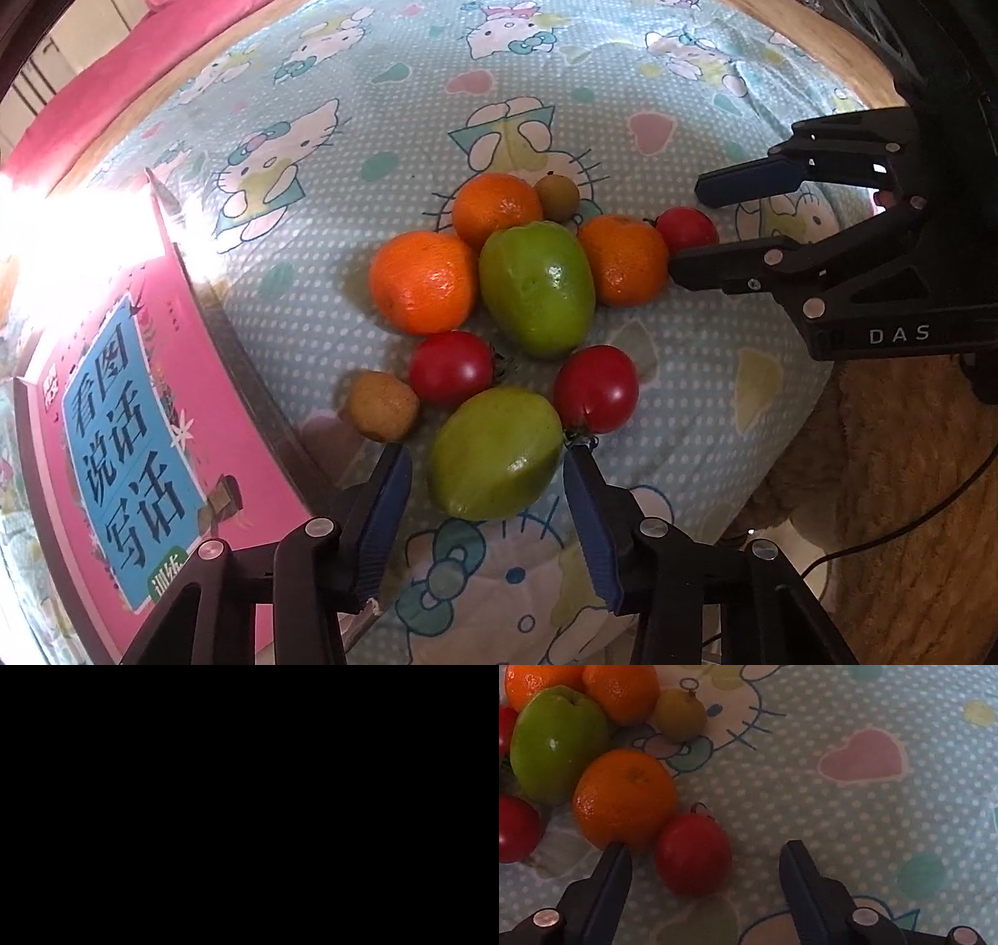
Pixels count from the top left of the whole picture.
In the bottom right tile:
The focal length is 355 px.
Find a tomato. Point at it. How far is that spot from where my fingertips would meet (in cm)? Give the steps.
Where the fingertips would meet: at (710, 855), depth ~ 12.9 cm
Tomato: at (692, 854), depth ~ 11.3 cm
Forward = object depth - fingertip depth = 11.3 - 12.9 = -1.6 cm
Right of the fingertips ~ -0.6 cm
Down from the fingertips ~ -0.5 cm
Distance = sqrt(forward**2 + right**2 + down**2) = sqrt((-1.6)**2 + (-0.6)**2 + (-0.5)**2) = 1.8 cm
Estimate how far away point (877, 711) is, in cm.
14.8
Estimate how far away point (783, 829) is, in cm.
13.0
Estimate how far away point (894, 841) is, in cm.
12.0
